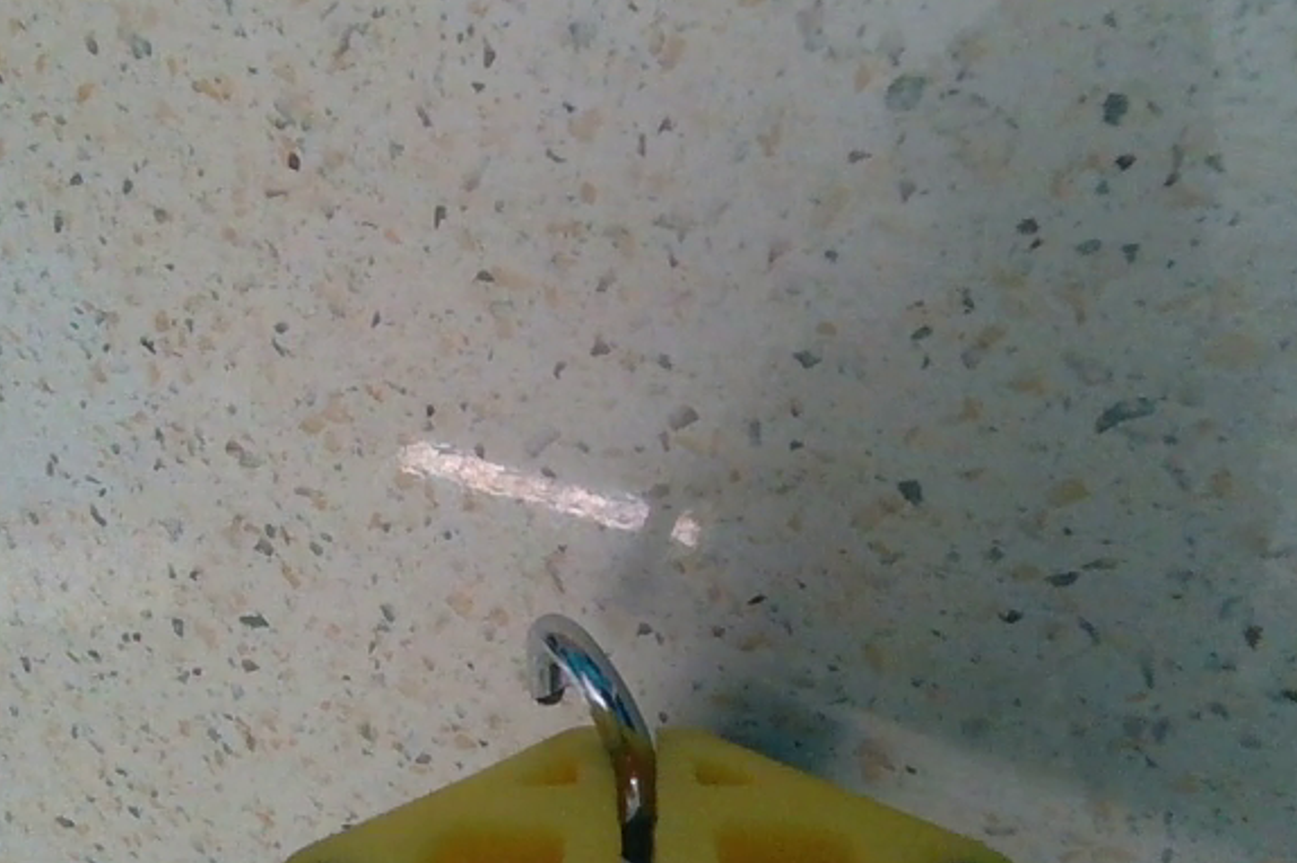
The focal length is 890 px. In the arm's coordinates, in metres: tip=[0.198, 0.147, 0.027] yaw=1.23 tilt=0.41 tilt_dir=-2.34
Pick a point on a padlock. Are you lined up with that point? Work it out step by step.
Padlock: pixel (602, 699)
Going straight down, the gripper lands at: (695, 678)
Gap right in the image ≈ -0.002 m
Gap up in the image ≈ 0.010 m (measured in the arm's xy plane; from this camera angle, the point appears below the landing spot)
Image right, in the arm's axes = (cos(yaw), sin(yaw)) = (cos(1.23), sin(1.23)) = (0.334, 0.942)
Image up, in the arm's axes = (-sin(yaw), cos(yaw)) = (-0.942, 0.334)
Move = gap right × image right + gap up × image up = -0.002 × (0.334, 0.942) + 0.010 × (-0.942, 0.334) = (-0.010, 0.001) m
New position = tip + move = (0.198, 0.147) + (-0.010, 0.001) = (0.188, 0.148) m
Distance to move = √((-0.010)² + 0.001²) = 0.010 m
Lined up (within 0.02 m)? 0.010 < 0.02, so yes
